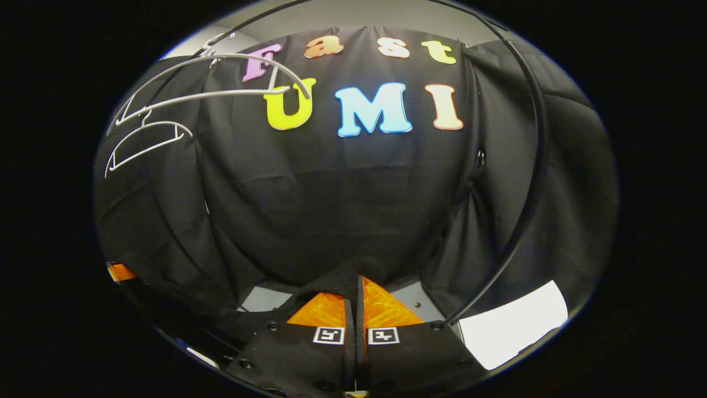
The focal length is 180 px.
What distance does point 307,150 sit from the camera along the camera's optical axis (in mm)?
839

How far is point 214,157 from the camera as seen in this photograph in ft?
2.536

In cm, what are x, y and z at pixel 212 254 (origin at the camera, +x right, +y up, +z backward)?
(-90.5, -36.4, -80.2)

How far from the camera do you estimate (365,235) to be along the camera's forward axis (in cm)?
95.0

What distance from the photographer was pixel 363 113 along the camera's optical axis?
2.513 ft

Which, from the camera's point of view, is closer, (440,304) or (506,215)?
(506,215)

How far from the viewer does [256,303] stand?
94.1cm

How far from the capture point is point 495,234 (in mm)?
653

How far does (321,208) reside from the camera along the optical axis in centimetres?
92.4

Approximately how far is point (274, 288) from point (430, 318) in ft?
3.599

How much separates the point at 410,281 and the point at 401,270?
0.582 ft

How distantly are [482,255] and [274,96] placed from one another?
4.956 feet

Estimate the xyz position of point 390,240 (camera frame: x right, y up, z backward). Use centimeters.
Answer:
(19.5, -23.6, -94.7)

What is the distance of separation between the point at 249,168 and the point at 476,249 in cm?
135.3

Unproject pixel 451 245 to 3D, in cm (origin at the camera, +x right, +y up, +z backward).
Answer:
(58.2, -28.7, -92.7)

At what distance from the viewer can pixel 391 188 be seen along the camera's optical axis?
85.9 cm

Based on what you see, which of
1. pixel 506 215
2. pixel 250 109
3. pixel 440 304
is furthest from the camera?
pixel 440 304

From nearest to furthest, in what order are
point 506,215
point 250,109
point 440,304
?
point 506,215, point 250,109, point 440,304

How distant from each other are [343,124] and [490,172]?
775 millimetres

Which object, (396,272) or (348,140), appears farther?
(396,272)

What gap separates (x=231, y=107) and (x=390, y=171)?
102.9 centimetres

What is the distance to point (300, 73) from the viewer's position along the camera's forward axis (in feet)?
2.365

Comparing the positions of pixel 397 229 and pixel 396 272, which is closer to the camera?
pixel 397 229
